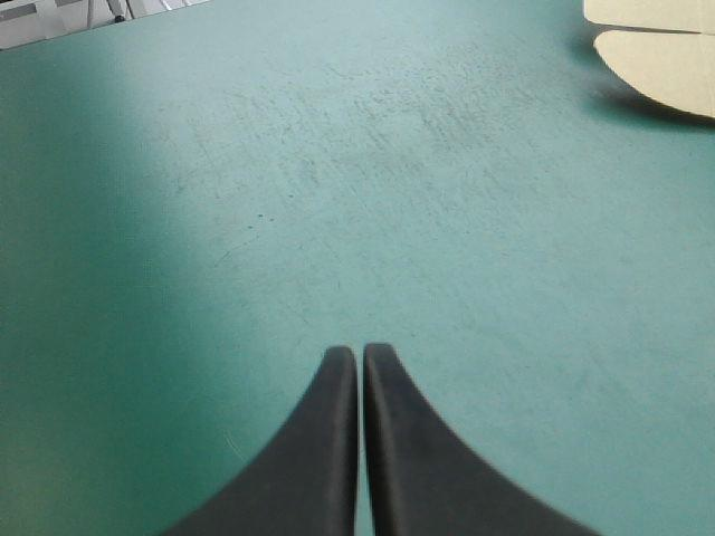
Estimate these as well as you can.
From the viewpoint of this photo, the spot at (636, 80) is 472mm away.
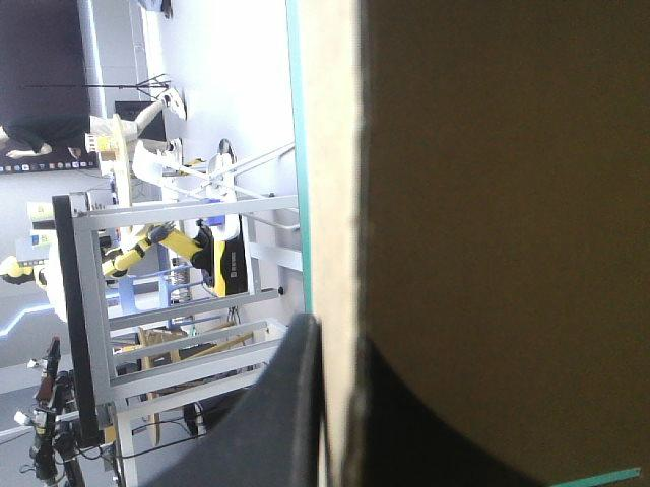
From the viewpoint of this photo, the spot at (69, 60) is 4520mm away.
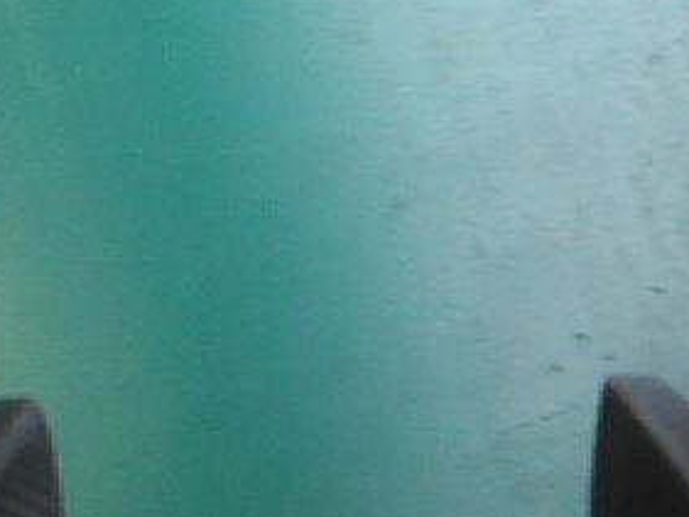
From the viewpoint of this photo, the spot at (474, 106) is 441mm away.
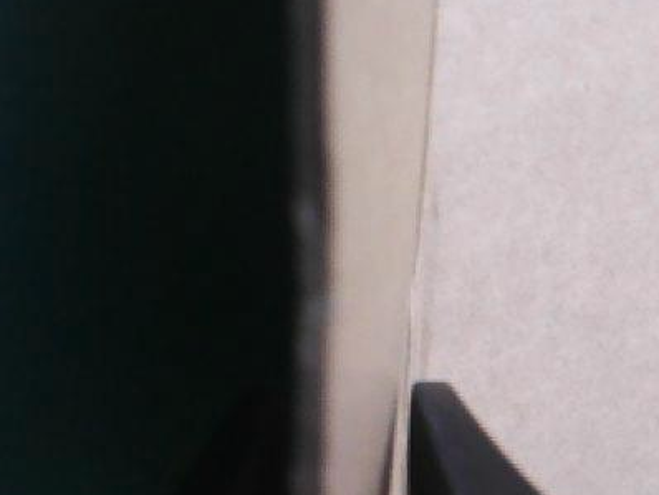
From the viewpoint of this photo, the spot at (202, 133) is 117mm away.
